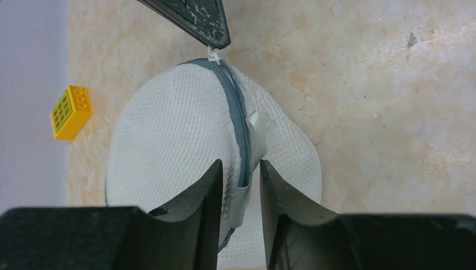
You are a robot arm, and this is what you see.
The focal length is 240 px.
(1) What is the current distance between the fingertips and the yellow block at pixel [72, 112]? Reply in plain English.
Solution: The yellow block at pixel [72, 112] lies roughly 439 mm from the fingertips.
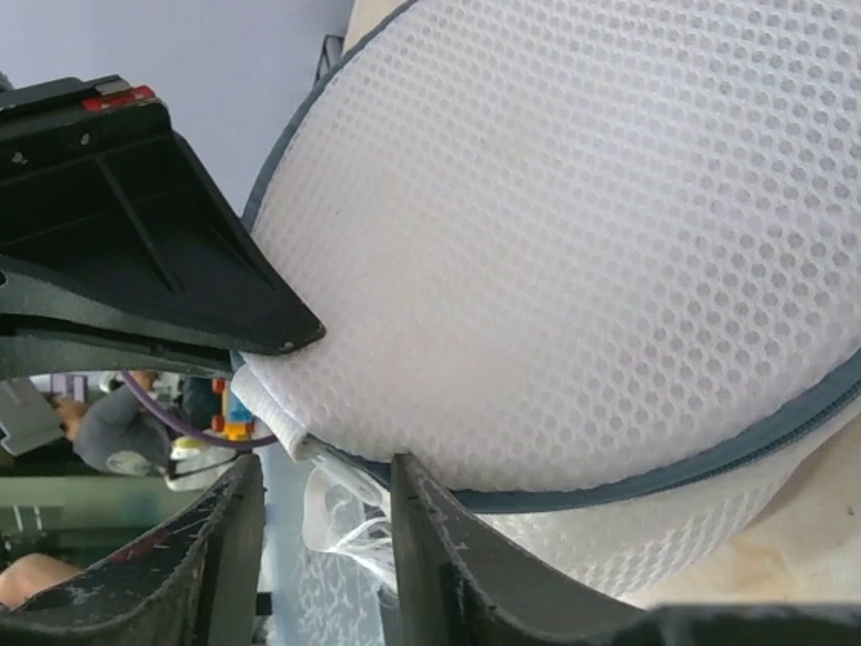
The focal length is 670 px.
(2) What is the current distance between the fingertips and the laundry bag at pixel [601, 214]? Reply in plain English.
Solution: The laundry bag at pixel [601, 214] lies roughly 81 mm from the fingertips.
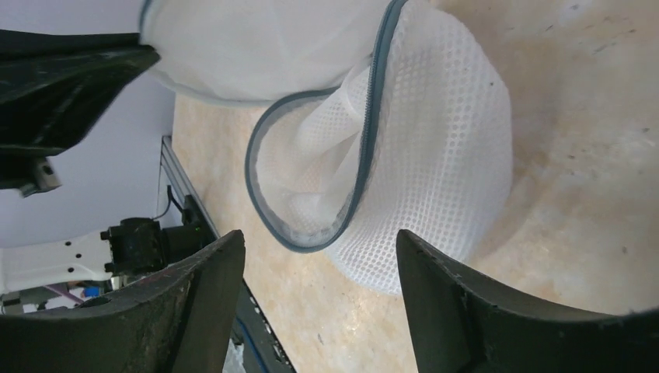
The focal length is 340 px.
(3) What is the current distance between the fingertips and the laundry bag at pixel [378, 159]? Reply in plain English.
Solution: The laundry bag at pixel [378, 159] lies roughly 50 mm from the fingertips.
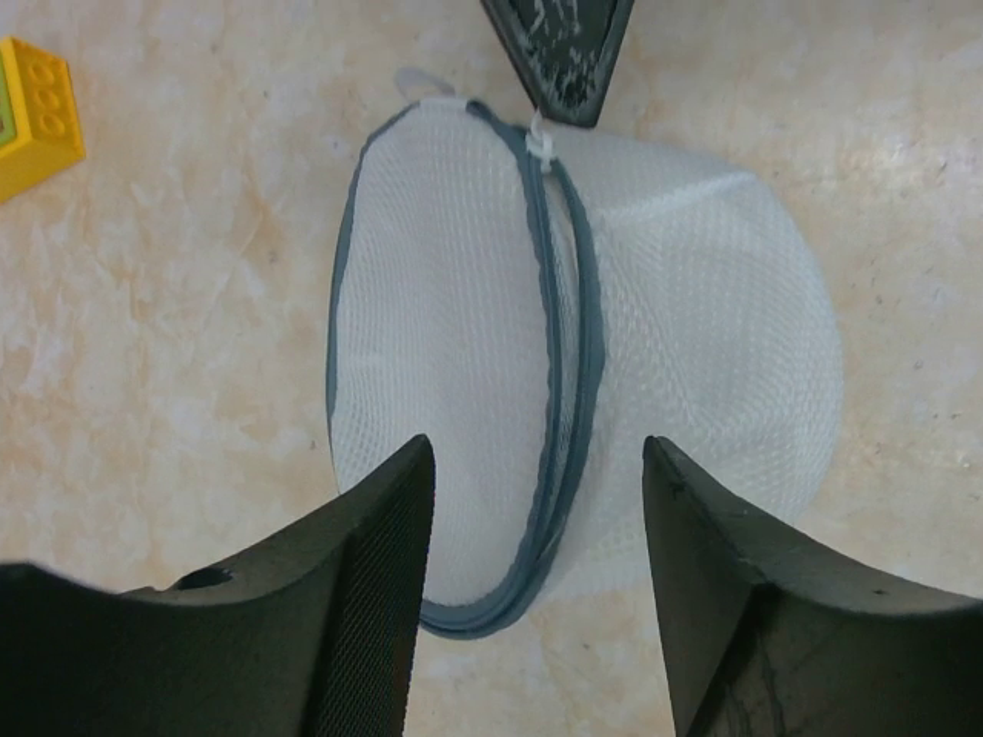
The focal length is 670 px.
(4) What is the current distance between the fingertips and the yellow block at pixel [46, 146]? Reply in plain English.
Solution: The yellow block at pixel [46, 146] lies roughly 386 mm from the fingertips.
